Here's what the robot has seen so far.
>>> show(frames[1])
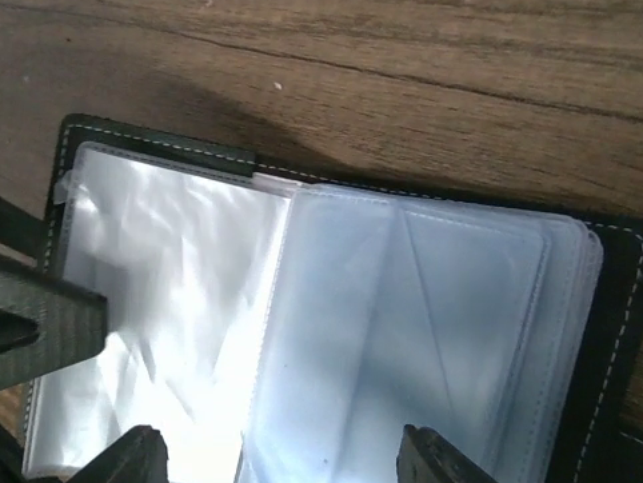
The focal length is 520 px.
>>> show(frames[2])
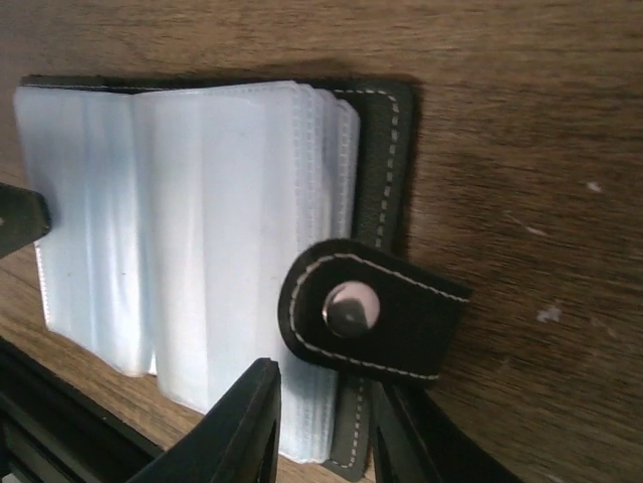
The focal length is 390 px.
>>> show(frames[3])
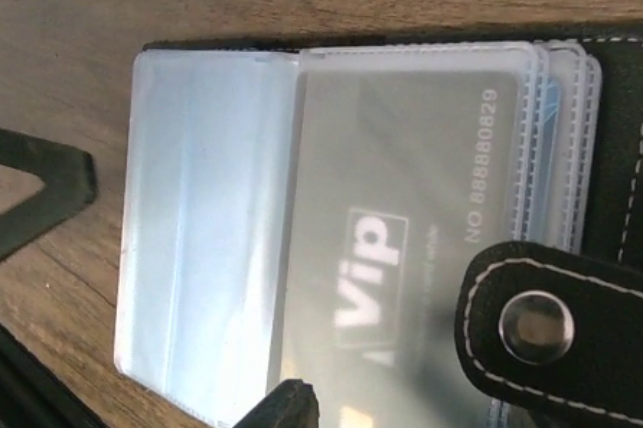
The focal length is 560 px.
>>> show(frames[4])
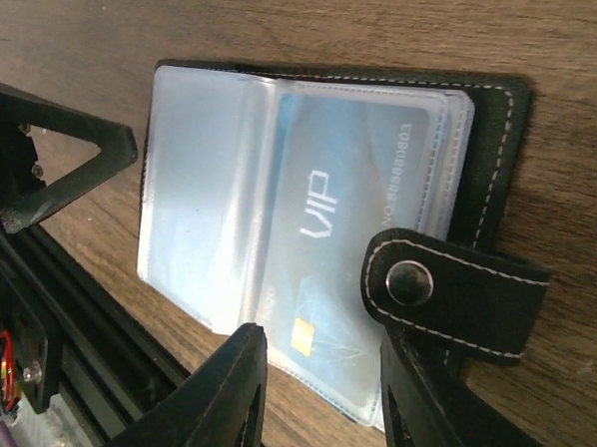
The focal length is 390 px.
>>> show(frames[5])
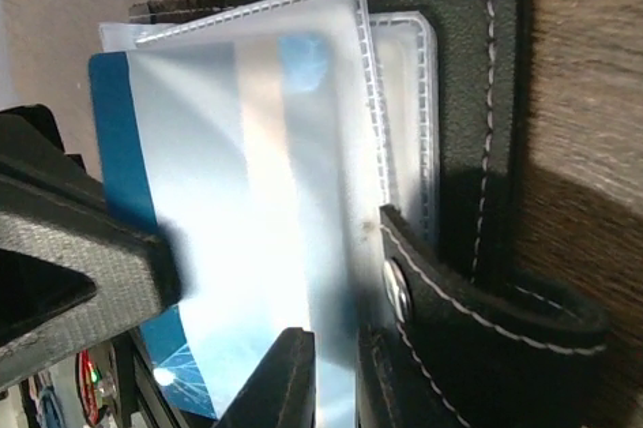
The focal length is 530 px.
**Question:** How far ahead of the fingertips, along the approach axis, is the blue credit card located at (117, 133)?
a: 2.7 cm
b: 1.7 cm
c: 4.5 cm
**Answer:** a

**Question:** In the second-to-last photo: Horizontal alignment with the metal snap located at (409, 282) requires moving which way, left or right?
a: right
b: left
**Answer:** a

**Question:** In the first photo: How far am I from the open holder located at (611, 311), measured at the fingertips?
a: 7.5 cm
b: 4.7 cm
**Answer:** a

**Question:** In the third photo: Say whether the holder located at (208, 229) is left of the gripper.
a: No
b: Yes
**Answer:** b

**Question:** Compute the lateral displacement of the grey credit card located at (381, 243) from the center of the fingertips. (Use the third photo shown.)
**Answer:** left 0.7 cm

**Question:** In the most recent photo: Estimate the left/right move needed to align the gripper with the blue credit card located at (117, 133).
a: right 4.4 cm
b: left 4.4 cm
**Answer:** b

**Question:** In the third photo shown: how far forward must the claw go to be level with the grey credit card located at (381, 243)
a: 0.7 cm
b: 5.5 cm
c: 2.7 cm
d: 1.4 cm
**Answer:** c

